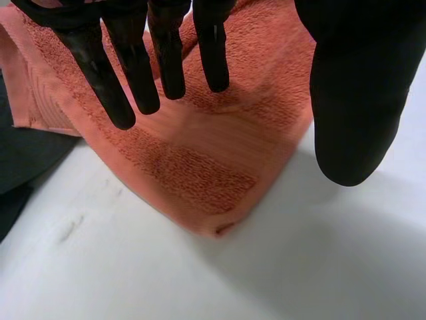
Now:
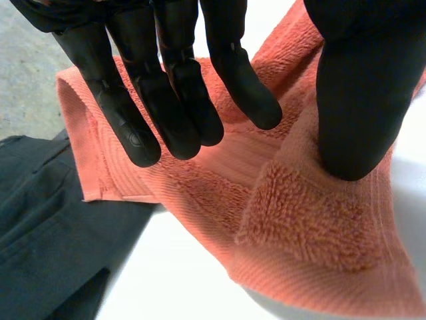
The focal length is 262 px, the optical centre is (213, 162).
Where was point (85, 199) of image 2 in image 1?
[15, 125]
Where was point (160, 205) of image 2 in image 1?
[82, 140]
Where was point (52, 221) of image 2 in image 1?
out of view
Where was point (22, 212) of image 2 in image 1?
out of view
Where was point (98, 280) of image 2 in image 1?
[21, 192]
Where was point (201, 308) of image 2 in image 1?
[95, 206]
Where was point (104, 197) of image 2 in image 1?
[32, 125]
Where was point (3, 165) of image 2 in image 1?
out of view
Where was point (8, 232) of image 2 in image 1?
out of view
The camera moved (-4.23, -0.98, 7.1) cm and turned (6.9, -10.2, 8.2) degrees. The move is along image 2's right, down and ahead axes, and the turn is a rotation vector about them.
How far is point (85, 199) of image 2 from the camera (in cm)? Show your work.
In image 1: (15, 125)
Lens distortion: small
With the camera's turn undone = (15, 125) rotated by (-6.9, 10.2, -8.2) degrees = (80, 181)
Disparity in y = 181 - 199 = -18 px
Pixels from centre = 181 - 162 = 19 px
Depth = (focal length * move down - pixels from centre * move ahead) / disparity = (262 * (-0.98) - 19 * 7.1) / (-18) = (-256.76 - 134.9) / (-18) = -391.66 / (-18) = 21.8 cm
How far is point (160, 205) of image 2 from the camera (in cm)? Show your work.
In image 1: (82, 140)
Lens distortion: small
With the camera's turn undone = (82, 140) rotated by (-6.9, 10.2, -8.2) degrees = (136, 186)
Disparity in x = 136 - 160 = -24 px
Pixels from centre = 136 - 213 = -77 px
Depth = (focal length * move right - pixels from centre * move ahead) / disparity = (262 * (-4.23) - (-77) * 7.1) / (-24) = (-1108.26 - (-546.7)) / (-24) = -561.56 / (-24) = 23.4 cm
